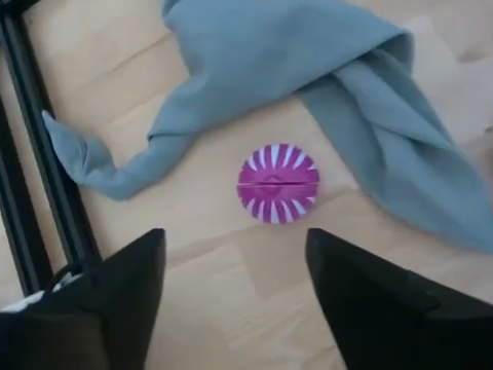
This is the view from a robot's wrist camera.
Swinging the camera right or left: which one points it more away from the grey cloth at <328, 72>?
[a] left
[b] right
a
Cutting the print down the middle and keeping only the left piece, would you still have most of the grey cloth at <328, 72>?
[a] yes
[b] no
b
